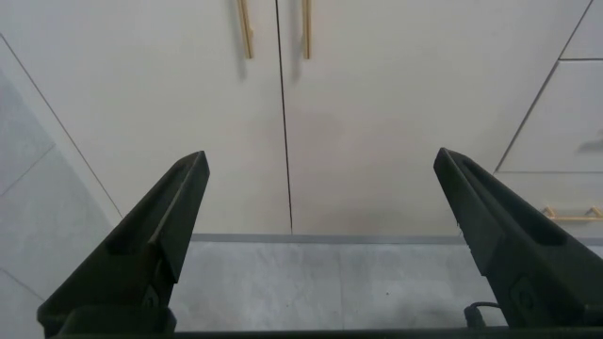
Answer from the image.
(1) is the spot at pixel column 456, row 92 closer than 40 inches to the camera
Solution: yes
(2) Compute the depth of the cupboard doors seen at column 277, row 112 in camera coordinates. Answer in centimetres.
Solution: 51.0 centimetres
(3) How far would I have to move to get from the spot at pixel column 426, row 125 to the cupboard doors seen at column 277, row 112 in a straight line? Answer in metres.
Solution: 0.253 metres
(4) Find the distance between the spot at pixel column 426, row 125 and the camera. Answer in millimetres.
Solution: 519 millimetres
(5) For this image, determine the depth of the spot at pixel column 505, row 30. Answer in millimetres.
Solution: 408 millimetres
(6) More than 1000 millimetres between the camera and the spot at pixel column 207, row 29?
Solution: no
